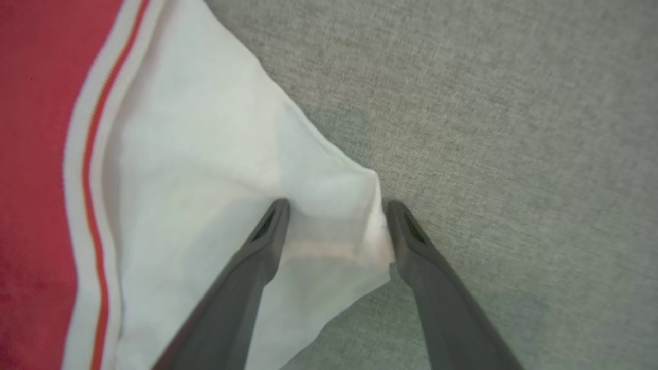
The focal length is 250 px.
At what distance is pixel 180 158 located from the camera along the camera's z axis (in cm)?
9.0

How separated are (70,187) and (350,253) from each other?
110 mm

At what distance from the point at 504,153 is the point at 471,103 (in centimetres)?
2.2

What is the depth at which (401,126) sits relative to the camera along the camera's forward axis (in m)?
0.088

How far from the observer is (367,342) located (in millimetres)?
108

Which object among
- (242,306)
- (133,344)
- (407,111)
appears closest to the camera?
(242,306)

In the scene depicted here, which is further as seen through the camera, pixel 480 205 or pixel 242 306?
pixel 480 205

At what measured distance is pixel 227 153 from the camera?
9.0 centimetres

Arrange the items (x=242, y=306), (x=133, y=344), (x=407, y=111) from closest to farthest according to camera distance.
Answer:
(x=242, y=306) < (x=407, y=111) < (x=133, y=344)

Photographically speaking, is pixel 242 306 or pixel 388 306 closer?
pixel 242 306

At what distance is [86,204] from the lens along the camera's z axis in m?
0.094

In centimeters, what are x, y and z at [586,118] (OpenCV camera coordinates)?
(9.3, -2.4, 8.7)

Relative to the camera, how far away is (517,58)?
0.083 m

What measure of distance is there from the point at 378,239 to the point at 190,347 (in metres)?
0.065

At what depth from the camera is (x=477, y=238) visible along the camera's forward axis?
0.096 metres

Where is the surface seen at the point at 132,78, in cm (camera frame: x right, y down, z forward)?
(-6.7, -3.6, 8.5)

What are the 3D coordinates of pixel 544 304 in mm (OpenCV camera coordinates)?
(91, 51, 102)

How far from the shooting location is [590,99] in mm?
86

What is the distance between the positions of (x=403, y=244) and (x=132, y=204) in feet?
0.330

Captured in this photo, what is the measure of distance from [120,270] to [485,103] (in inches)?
6.06

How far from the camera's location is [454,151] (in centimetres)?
8.9

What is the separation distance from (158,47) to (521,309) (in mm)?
171
